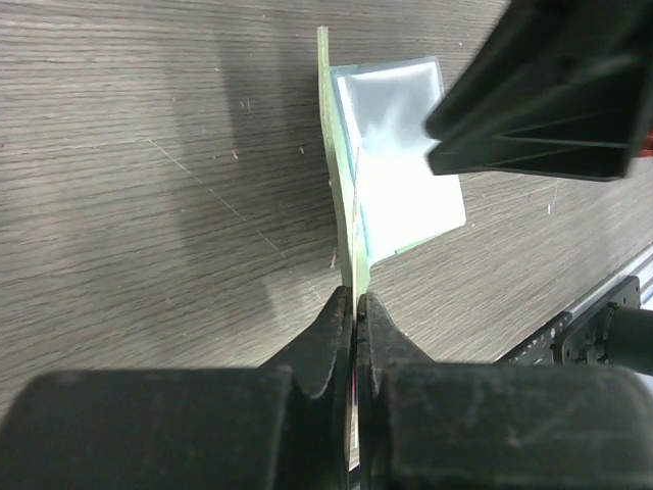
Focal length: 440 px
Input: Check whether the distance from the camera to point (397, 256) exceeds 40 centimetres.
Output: no
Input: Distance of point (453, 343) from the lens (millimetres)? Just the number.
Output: 288
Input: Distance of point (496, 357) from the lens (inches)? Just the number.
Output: 12.6
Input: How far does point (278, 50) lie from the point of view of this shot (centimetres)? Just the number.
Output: 20.3
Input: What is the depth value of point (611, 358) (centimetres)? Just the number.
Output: 40.2
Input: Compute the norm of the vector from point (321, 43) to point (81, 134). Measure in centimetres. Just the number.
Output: 10.7
